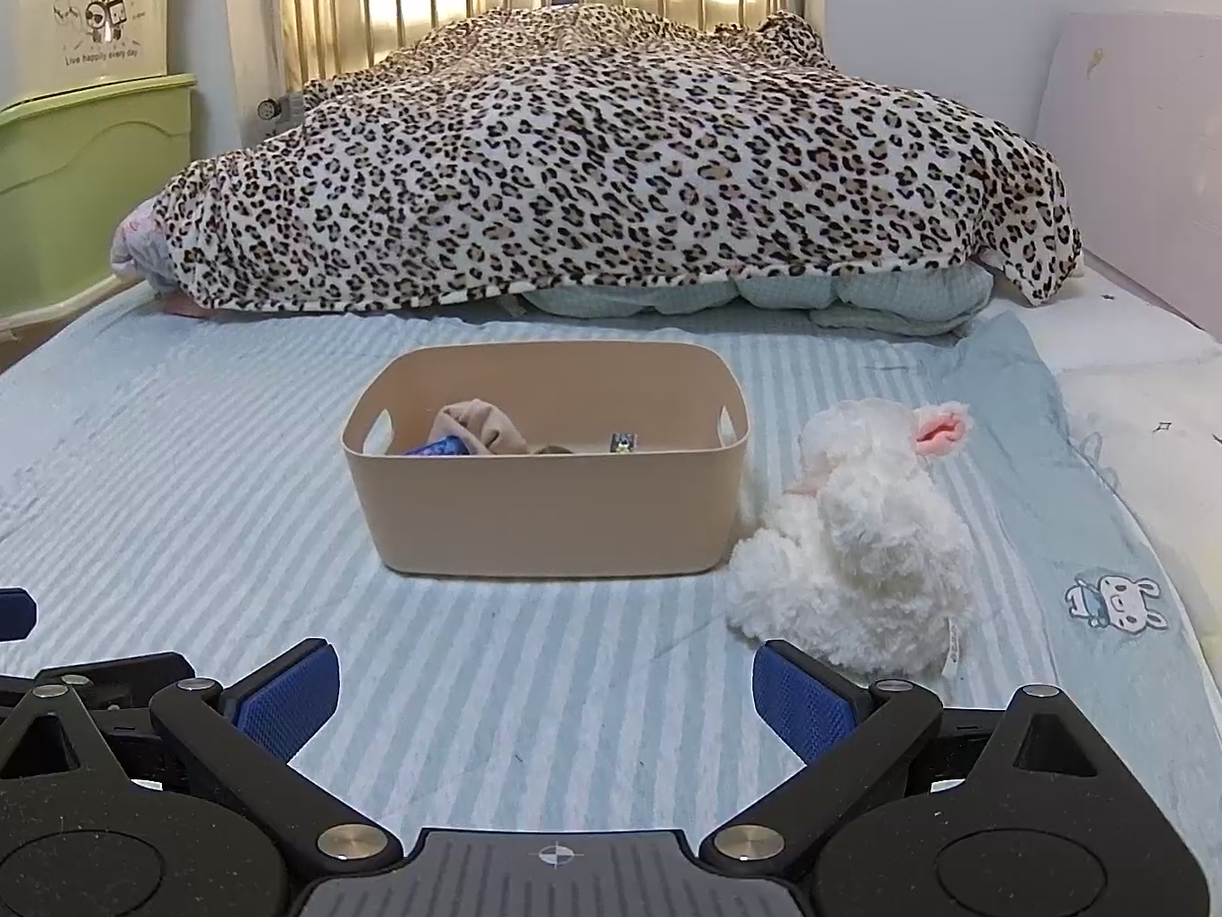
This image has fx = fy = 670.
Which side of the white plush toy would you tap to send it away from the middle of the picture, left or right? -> left
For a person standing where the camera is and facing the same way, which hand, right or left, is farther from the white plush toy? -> left
